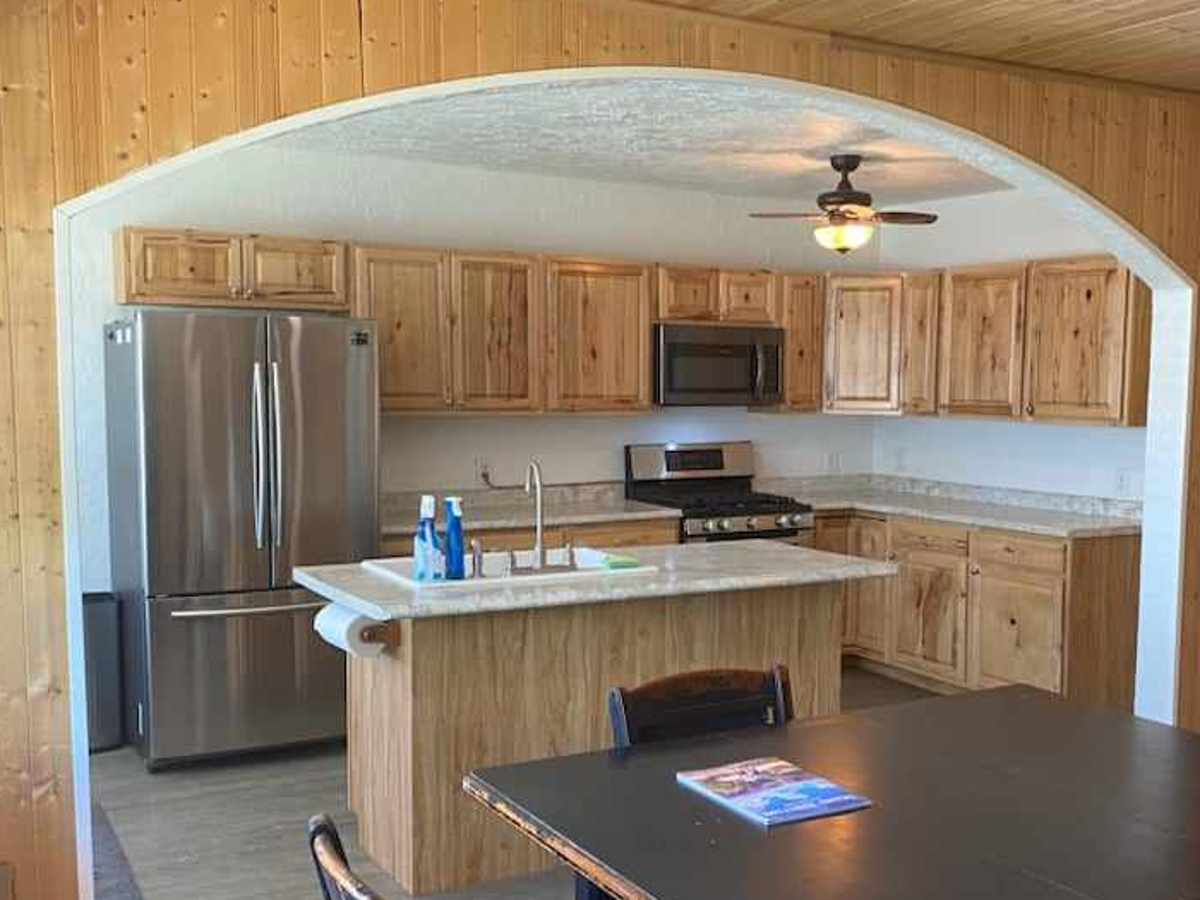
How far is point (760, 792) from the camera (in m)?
2.26
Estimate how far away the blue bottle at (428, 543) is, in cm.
402.0
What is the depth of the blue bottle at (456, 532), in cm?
401.2
